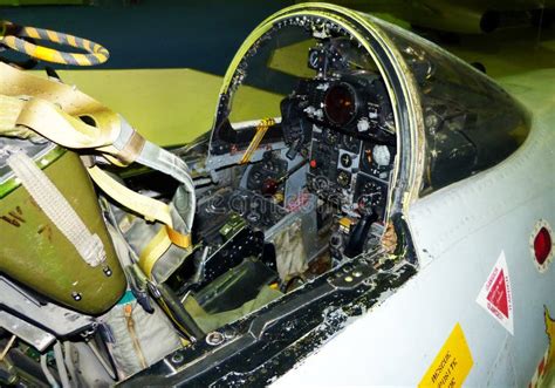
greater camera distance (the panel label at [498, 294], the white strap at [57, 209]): the panel label
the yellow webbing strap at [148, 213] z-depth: 1.20 metres
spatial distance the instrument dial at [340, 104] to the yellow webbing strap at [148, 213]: 0.73 metres
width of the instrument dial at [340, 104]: 0.12 metres
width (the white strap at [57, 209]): 0.04 metres
